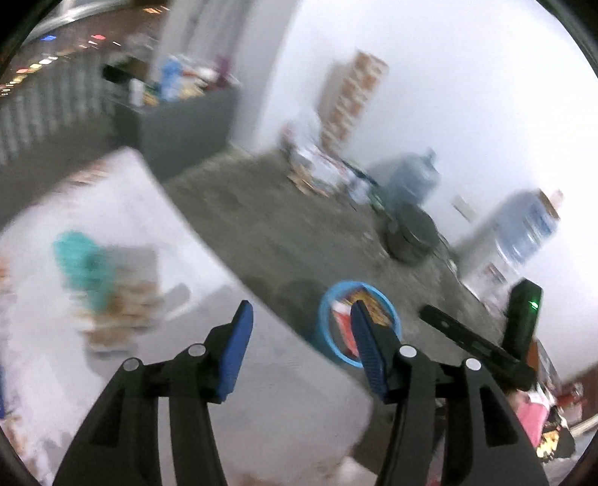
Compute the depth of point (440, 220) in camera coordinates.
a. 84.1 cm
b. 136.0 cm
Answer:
b. 136.0 cm
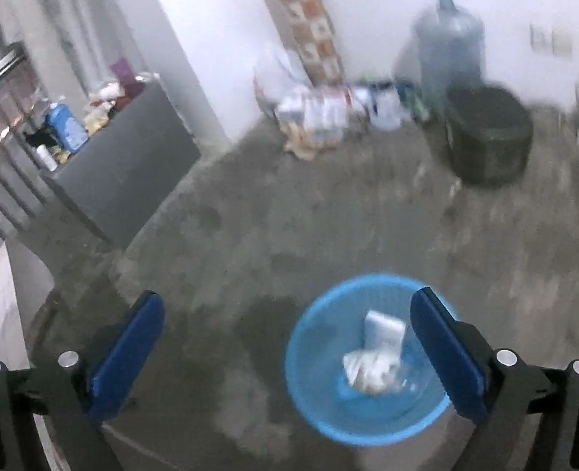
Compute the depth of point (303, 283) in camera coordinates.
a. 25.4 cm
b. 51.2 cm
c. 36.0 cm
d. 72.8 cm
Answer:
d. 72.8 cm
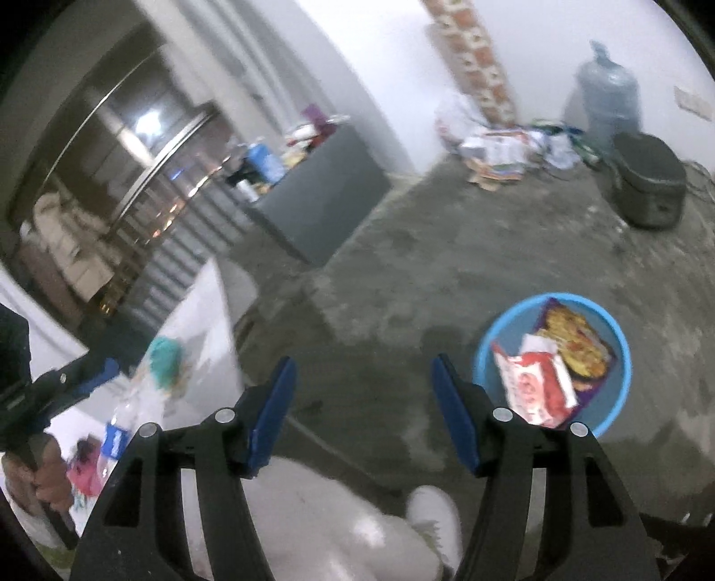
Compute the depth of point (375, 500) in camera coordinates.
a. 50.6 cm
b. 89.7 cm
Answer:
a. 50.6 cm
